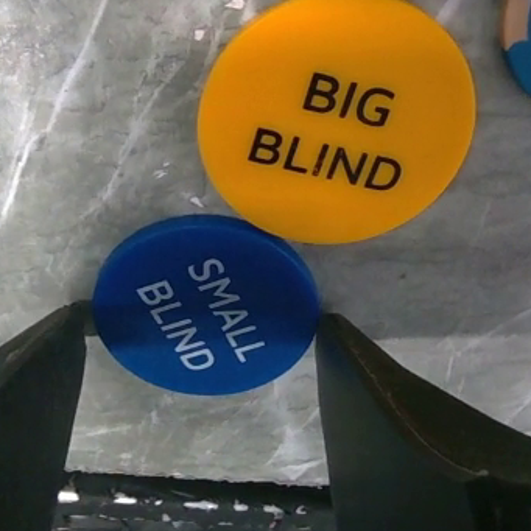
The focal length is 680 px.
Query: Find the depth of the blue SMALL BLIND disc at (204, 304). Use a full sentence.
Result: The camera sees the blue SMALL BLIND disc at (204, 304) at a depth of 14.3 centimeters.
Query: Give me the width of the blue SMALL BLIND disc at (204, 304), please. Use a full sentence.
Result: The blue SMALL BLIND disc at (204, 304) is roughly 4.8 centimeters across.
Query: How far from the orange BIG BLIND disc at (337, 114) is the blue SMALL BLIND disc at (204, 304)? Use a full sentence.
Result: distance from the blue SMALL BLIND disc at (204, 304) to the orange BIG BLIND disc at (337, 114) is roughly 4.9 centimeters
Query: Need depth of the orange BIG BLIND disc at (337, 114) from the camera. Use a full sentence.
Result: The orange BIG BLIND disc at (337, 114) appears at a camera distance of 11.8 centimeters.
